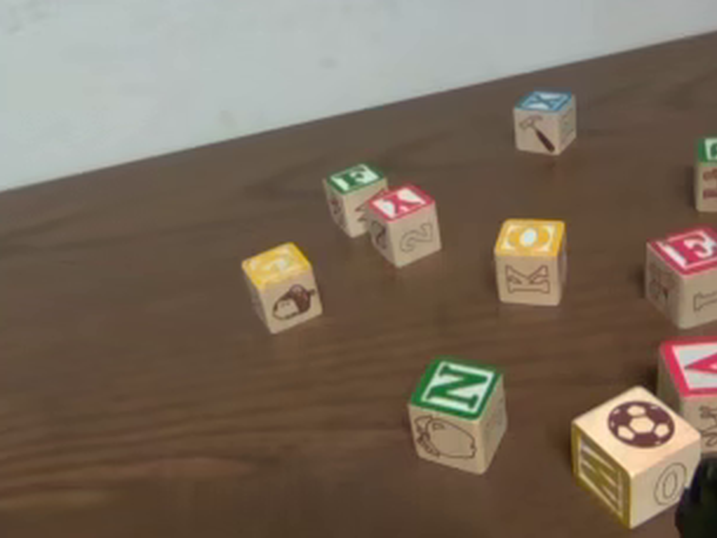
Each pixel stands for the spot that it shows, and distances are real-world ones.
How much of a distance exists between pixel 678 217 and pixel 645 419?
18.1cm

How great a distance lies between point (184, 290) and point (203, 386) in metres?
0.089

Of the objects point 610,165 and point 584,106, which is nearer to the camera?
point 610,165

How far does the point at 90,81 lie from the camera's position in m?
0.573

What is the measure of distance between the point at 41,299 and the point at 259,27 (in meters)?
0.259

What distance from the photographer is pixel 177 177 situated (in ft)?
1.874

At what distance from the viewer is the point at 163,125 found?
600 mm

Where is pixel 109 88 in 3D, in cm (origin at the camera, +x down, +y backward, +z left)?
(-14.1, -57.8, 19.5)

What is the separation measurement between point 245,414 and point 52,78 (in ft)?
1.172

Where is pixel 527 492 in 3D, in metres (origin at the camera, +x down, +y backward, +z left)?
(0.082, -0.290, -0.062)

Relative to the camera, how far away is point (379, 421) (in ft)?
1.090

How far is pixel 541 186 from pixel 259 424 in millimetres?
231

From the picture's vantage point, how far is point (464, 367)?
0.306m

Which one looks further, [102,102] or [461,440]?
[102,102]

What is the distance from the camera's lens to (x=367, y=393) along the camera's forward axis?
0.347 meters

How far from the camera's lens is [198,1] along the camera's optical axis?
0.552 m

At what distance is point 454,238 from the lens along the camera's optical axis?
437 mm

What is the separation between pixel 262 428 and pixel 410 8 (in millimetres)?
366

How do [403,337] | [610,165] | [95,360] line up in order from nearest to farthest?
[403,337] < [95,360] < [610,165]

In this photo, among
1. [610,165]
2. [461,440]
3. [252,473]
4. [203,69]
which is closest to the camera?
[461,440]

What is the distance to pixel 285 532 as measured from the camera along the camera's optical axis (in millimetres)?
293

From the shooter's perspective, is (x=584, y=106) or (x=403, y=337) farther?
(x=584, y=106)

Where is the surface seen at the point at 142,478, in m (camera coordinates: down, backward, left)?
(0.090, -0.328, 0.094)
